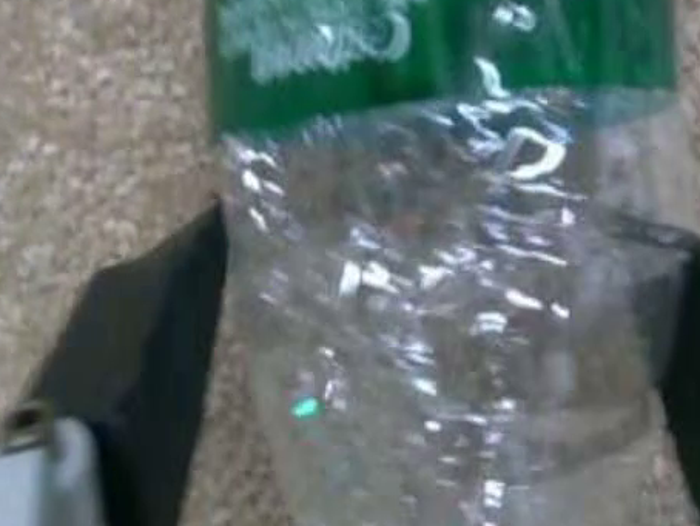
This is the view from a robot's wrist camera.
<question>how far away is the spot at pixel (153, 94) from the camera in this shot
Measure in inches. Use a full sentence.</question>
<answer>Relative to the camera, the spot at pixel (153, 94) sits at a depth of 5.8 inches.</answer>
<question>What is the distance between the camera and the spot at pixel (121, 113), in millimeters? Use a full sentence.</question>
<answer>In this image, the depth of the spot at pixel (121, 113) is roughly 149 millimeters.</answer>
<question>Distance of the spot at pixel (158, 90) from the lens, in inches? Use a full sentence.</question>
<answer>The distance from the camera to the spot at pixel (158, 90) is 5.8 inches.</answer>
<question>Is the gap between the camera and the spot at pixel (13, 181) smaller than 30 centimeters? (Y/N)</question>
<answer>Y.</answer>
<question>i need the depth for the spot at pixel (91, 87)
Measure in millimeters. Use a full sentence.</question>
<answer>The spot at pixel (91, 87) has a depth from the camera of 150 millimeters.</answer>
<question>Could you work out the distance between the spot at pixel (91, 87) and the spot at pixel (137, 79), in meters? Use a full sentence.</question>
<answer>The straight-line distance between the spot at pixel (91, 87) and the spot at pixel (137, 79) is 0.010 meters.</answer>
